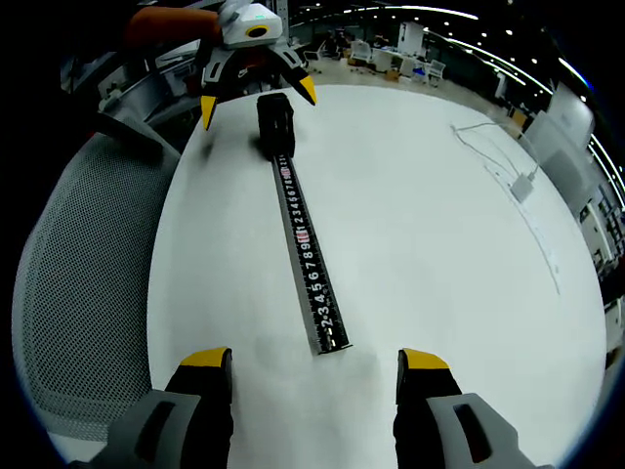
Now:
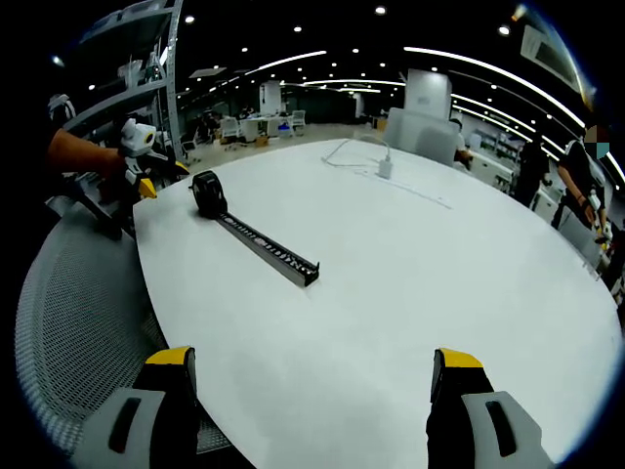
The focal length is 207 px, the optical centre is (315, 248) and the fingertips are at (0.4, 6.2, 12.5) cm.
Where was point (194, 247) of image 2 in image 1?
[231, 191]
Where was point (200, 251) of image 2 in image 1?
[234, 199]
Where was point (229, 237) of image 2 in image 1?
[272, 195]
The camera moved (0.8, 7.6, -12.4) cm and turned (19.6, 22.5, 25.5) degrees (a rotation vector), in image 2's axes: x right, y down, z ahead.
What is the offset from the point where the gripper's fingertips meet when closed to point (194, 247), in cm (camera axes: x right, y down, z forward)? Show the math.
Same point in image 1: (231, 191)
Lens distortion: significant, but it mostly cancels in the depth
Corrected for the turn = (231, 191) rotated by (-19.6, -22.5, -25.5) degrees = (108, 332)
Parallax in x = 108 - 194 = -86 px
Pixels from centre = 108 - 315 = -207 px
Depth = (focal length * move right - pixels from centre * move ahead) / parallax = (207 * 0.8 - (-207) * (-12.4)) / (-86) = (165.6 - 2566.8) / (-86) = -2401.2 / (-86) = 27.9 cm
Right of the camera ~ -18.5 cm
Down from the camera ~ -0.1 cm
Offset = (right, down, depth) - fingertips = (-18.5, -0.1, 27.9) - (0.4, 6.2, 12.5) = (-18.9, -6.3, 15.4) cm
Would closing now pinch that exact spot? no
